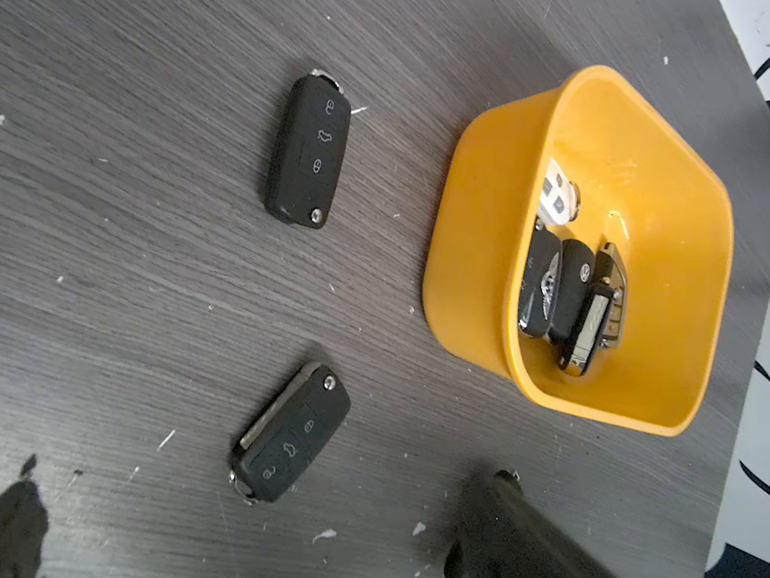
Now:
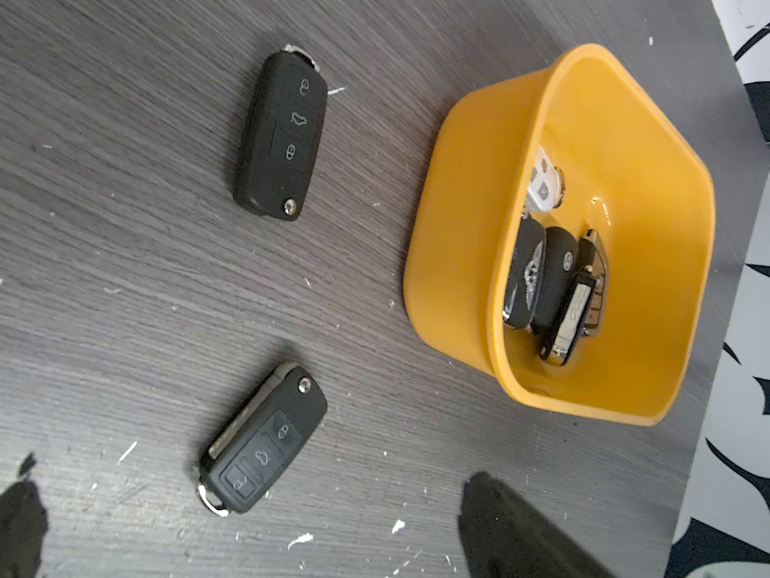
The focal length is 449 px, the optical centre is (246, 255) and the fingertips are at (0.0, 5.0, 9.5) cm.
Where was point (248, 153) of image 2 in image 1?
[278, 167]
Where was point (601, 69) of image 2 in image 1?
[609, 89]
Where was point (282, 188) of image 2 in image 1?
[308, 199]
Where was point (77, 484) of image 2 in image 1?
[122, 466]
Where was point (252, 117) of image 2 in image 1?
[282, 135]
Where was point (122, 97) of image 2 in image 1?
[168, 117]
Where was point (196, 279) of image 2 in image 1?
[230, 281]
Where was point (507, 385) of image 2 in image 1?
[525, 389]
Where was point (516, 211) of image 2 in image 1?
[528, 223]
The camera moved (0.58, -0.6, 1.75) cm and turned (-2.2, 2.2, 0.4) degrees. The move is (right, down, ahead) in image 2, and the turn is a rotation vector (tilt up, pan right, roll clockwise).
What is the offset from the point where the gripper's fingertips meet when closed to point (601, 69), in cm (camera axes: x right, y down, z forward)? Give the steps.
Same point in image 1: (609, 89)
Lens distortion: small
With the camera's turn undone = (609, 89) rotated by (2.2, -2.2, -0.4) degrees = (585, 72)
Parallax in x = 585 − 601 = -16 px
Pixels from centre = 585 − 246 = 339 px
Depth = (focal length × move right − pixels from centre × move ahead) / parallax = (449 × 0.58 − 339 × 1.75) / (-16) = (260.42 − 593.25) / (-16) = -332.83 / (-16) = 20.8 cm
Right of the camera ≈ 16.5 cm
Down from the camera ≈ -8.1 cm
From the fingertips = (right, down, depth) − fingertips = (16.5, -8.1, 20.8) − (0.0, 5.0, 9.5) = (16.5, -13.1, 11.3) cm
Between the fingers? no
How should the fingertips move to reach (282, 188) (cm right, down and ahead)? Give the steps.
Same point in image 1: (308, 199)
Lens distortion: small
With the camera's turn undone = (308, 199) rotated by (2.2, -2.2, -0.4) degrees = (290, 181)
Parallax in x = 290 − 282 = 8 px, too small to triangulate
Depth ≈ 19.0 cm
Right of the camera = (x − centre x) × depth / focal length = (282 − 246) × 19.0 / 449 = 1.5 cm
Down from the camera = (y − centre y) × depth / focal length = (188 − 255) × 19.0 / 449 = -2.8 cm
From the fingertips = (right, down, depth) − fingertips = (1.5, -2.8, 19.0) − (0.0, 5.0, 9.5) = (1.5, -7.8, 9.5) cm
Between the fingers? no
